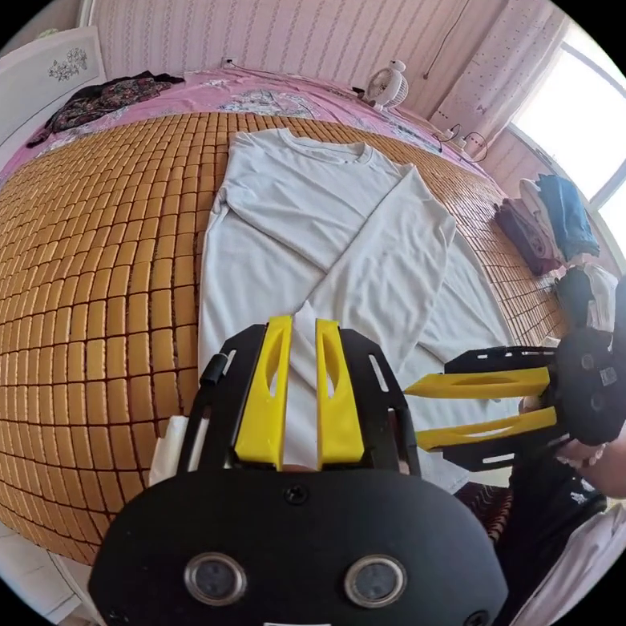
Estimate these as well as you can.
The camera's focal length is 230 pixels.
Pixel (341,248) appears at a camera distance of 0.349 m.
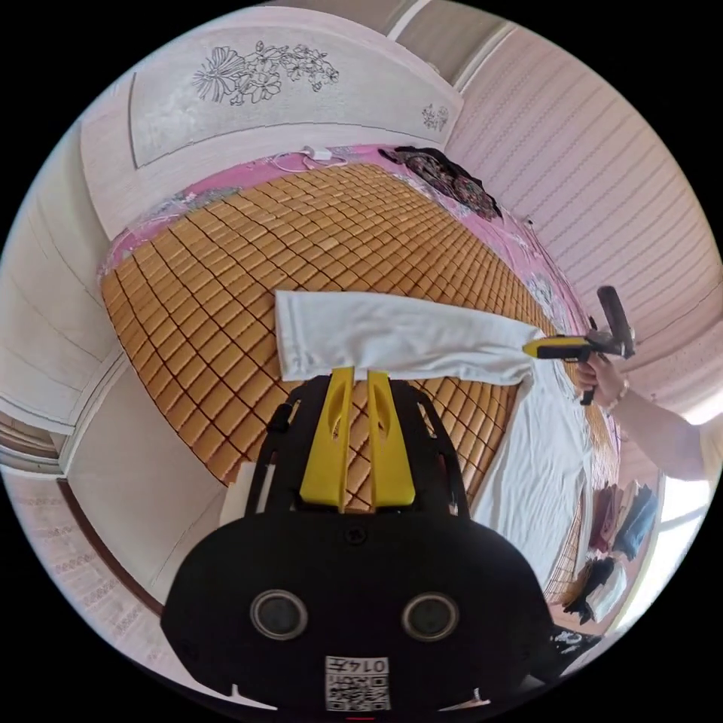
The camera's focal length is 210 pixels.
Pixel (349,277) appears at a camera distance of 0.386 m.
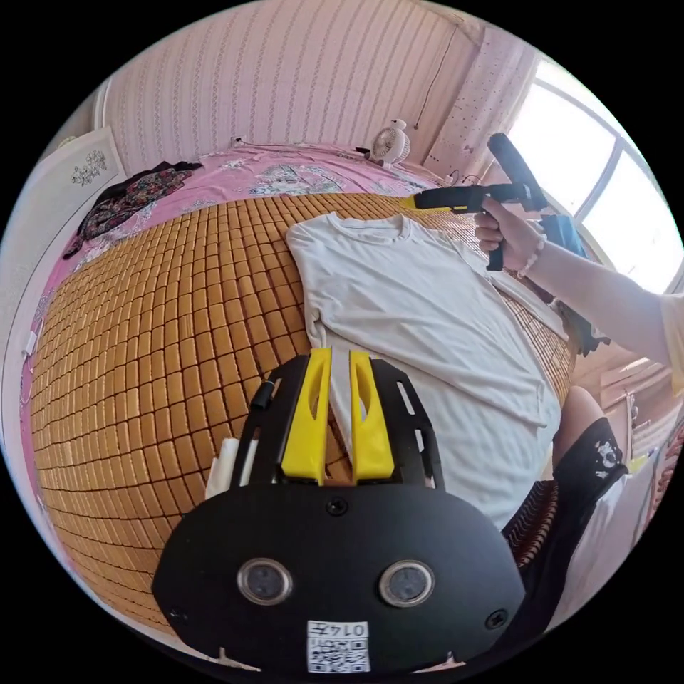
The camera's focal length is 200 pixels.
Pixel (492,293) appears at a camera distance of 0.494 m.
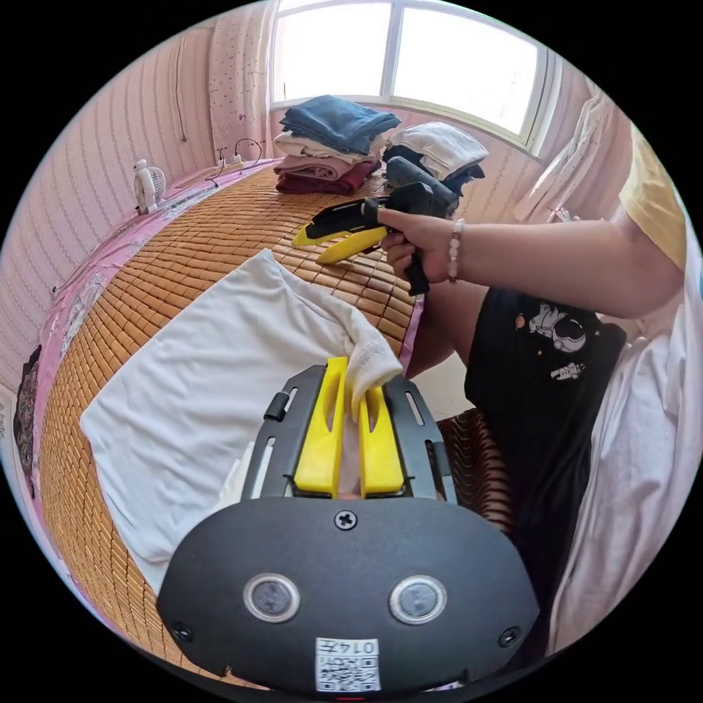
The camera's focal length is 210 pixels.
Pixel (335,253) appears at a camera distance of 0.367 m.
